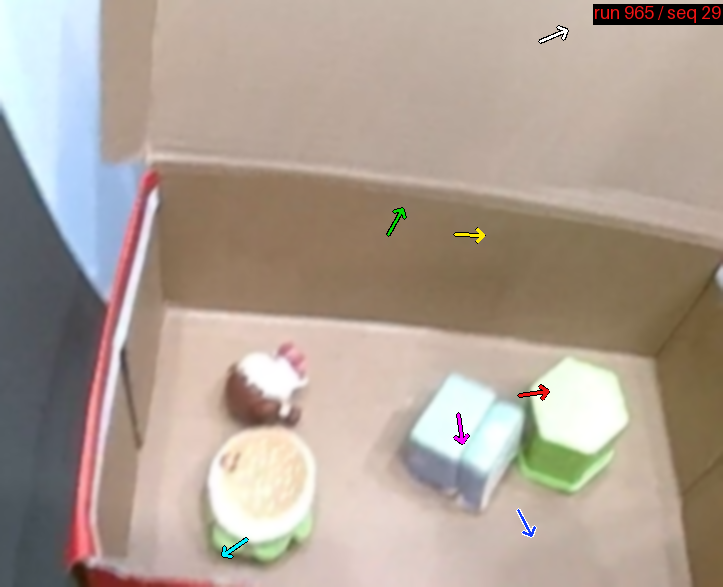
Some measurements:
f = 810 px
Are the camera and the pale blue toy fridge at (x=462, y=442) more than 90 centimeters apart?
No
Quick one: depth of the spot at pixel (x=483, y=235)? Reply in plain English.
As far as I can tell, the spot at pixel (x=483, y=235) is 40.9 centimeters from the camera.
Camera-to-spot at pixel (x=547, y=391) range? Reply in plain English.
In this image, the depth of the spot at pixel (x=547, y=391) is roughly 40.6 centimeters.
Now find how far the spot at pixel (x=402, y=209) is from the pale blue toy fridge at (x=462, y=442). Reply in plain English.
In the real scene, the pale blue toy fridge at (x=462, y=442) and the spot at pixel (x=402, y=209) are separated by 11.9 centimeters, point to point.
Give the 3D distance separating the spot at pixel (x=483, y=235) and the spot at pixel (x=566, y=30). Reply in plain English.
A string stretched from the spot at pixel (x=483, y=235) to the spot at pixel (x=566, y=30) would measure 11.3 centimeters.
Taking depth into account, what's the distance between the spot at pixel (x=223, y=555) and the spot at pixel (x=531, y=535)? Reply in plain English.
Going straight from the spot at pixel (x=223, y=555) to the spot at pixel (x=531, y=535) covers 16.4 centimeters.
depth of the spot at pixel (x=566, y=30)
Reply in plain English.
Seen from the camera, the spot at pixel (x=566, y=30) lies at a depth of 35.9 centimeters.
